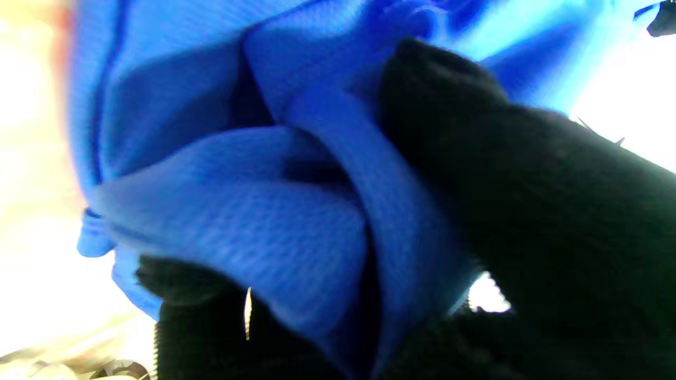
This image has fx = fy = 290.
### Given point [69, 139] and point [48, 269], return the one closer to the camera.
point [69, 139]

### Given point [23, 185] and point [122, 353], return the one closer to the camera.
point [23, 185]

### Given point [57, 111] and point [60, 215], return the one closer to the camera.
point [57, 111]

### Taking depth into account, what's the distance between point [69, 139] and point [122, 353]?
around 29.3 centimeters

